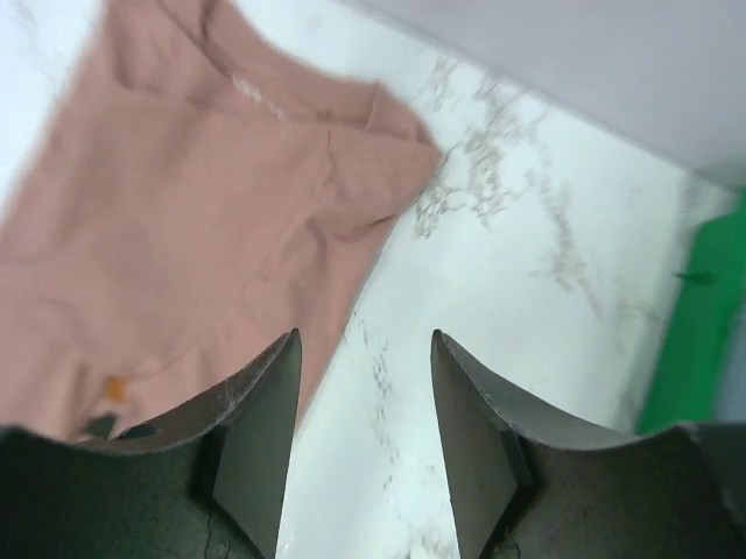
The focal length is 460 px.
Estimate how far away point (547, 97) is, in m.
0.338
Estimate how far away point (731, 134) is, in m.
0.289
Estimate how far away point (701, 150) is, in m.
0.316
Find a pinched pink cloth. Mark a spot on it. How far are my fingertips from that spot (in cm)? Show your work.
Where the fingertips would meet: pixel (365, 344), depth ≈ 14.9 cm
Pinched pink cloth: pixel (216, 189), depth ≈ 31.5 cm
Ahead = object depth - fingertip depth = 31.5 - 14.9 = 16.6 cm
Right of the fingertips ≈ -10.5 cm
Down from the fingertips ≈ -8.4 cm
Total distance = √(ahead² + right² + down²) = √(16.6² + (-10.5)² + (-8.4)²) = 21.4 cm
